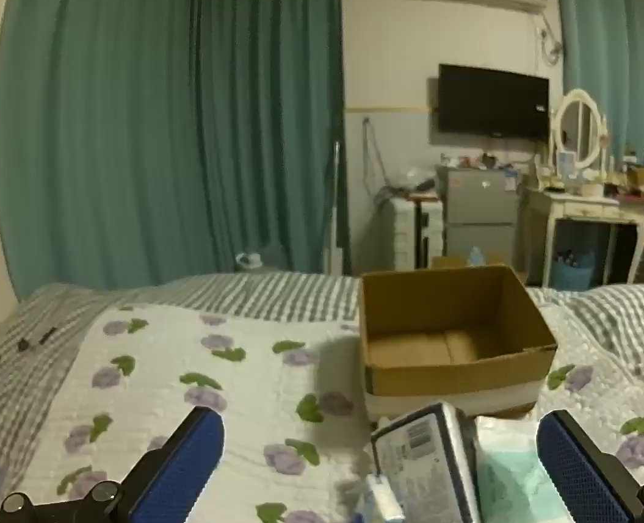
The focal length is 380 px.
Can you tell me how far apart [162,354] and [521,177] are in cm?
230.1

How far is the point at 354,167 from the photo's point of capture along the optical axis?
2248 mm

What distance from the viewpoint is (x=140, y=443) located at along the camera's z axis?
0.967 ft

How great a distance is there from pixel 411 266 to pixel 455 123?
35.94 inches

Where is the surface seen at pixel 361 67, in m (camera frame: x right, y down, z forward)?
(0.196, -1.185, 2.069)

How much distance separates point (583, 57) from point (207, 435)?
277.2 cm

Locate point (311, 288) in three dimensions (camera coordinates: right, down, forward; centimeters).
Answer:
(-2.1, 5.0, 70.6)

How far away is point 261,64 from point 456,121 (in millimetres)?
1244

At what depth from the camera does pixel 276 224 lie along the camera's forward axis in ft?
7.985

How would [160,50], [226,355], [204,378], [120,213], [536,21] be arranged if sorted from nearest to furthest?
[204,378] < [226,355] < [120,213] < [160,50] < [536,21]

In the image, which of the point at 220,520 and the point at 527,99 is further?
the point at 527,99

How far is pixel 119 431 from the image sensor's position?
1.020 feet

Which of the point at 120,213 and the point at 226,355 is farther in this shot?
the point at 120,213

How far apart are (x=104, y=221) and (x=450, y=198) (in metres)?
1.626

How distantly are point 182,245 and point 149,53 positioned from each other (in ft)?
3.490

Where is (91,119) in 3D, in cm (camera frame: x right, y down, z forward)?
(-90.9, -57.0, 119.5)

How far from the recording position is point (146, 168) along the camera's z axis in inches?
64.64

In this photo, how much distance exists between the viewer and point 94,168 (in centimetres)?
124.7

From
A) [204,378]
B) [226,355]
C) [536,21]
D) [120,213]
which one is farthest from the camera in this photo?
[536,21]

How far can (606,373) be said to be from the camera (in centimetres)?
35.4

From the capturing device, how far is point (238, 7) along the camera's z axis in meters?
2.010

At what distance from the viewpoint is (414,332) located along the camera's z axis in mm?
549

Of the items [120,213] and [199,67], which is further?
[199,67]
